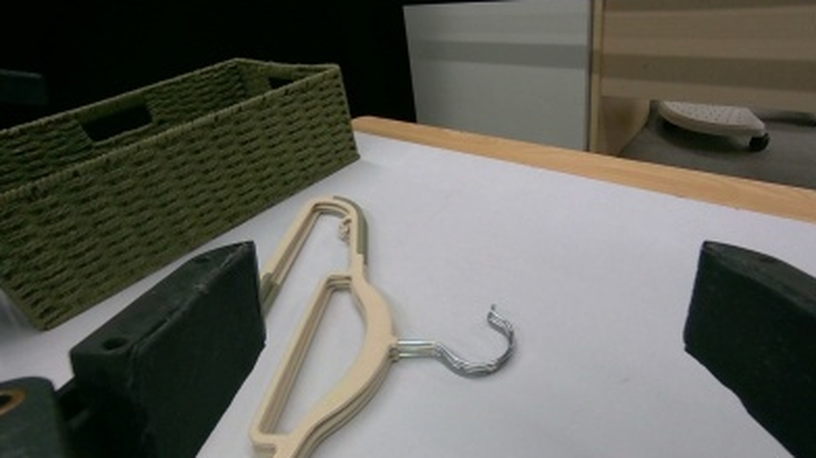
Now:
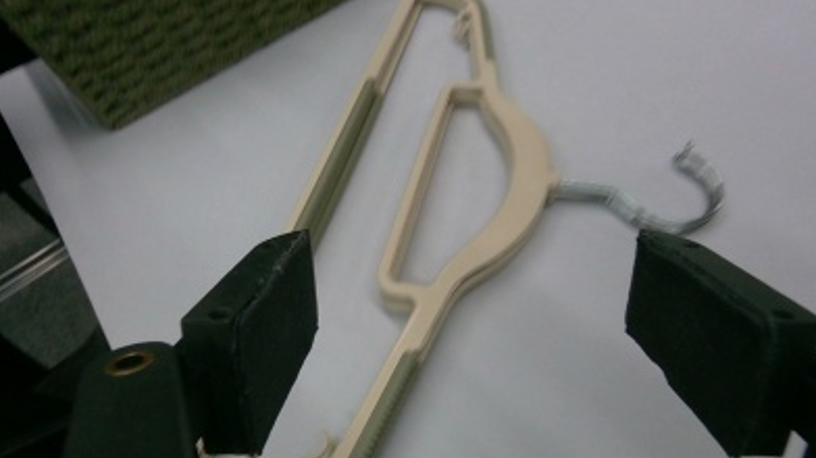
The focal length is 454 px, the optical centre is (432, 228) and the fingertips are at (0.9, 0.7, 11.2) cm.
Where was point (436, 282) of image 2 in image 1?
[294, 430]
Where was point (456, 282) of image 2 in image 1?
[310, 428]
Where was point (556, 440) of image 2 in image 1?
out of view
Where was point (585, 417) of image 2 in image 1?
out of view
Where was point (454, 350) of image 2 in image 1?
out of view
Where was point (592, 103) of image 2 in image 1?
[433, 280]
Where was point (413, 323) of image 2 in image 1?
out of view
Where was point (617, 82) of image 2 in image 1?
[453, 263]
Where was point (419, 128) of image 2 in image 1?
[303, 309]
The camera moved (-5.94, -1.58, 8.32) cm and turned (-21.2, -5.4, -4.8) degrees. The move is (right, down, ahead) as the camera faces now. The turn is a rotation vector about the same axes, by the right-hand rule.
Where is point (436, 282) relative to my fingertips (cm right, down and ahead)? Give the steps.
Match in image 1: (294, 430)
Lens distortion: small
Without the rotation = (294, 430) rotated by (21.2, 5.4, 4.8) degrees = (341, 239)
Disparity in x = 341 − 436 = -95 px
Pixels from centre = 341 − 432 = -91 px
Depth = (focal length × move right − pixels from centre × move ahead) ÷ disparity = (454 × (-5.94) − (-91) × 8.32) ÷ (-95) = (-2696.76 − (-757.12)) ÷ (-95) = -1939.64 ÷ (-95) = 20.4 cm
Right of the camera = (x − centre x) × depth ÷ focal length = (436 − 432) × 20.4 ÷ 454 = 0.2 cm
Down from the camera = (y − centre y) × depth ÷ focal length = (282 − 228) × 20.4 ÷ 454 = 2.4 cm
Offset = (right, down, depth) − fingertips = (0.2, 2.4, 20.4) − (0.9, 0.7, 11.2) = (-0.7, 1.7, 9.2) cm
Would the fingertips close on that exact spot? no
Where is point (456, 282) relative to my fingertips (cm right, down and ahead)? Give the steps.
Match in image 1: (310, 428)
Lens distortion: small
Without the rotation = (310, 428) rotated by (21.2, 5.4, 4.8) degrees = (355, 239)
Disparity in x = 355 − 456 = -101 px
Pixels from centre = 355 − 432 = -77 px
Depth = (focal length × move right − pixels from centre × move ahead) ÷ disparity = (454 × (-5.94) − (-77) × 8.32) ÷ (-101) = (-2696.76 − (-640.64)) ÷ (-101) = -2056.12 ÷ (-101) = 20.4 cm
Right of the camera = (x − centre x) × depth ÷ focal length = (456 − 432) × 20.4 ÷ 454 = 1.1 cm
Down from the camera = (y − centre y) × depth ÷ focal length = (282 − 228) × 20.4 ÷ 454 = 2.4 cm
Offset = (right, down, depth) − fingertips = (1.1, 2.4, 20.4) − (0.9, 0.7, 11.2) = (0.2, 1.7, 9.2) cm
Would the fingertips close on that exact spot? no
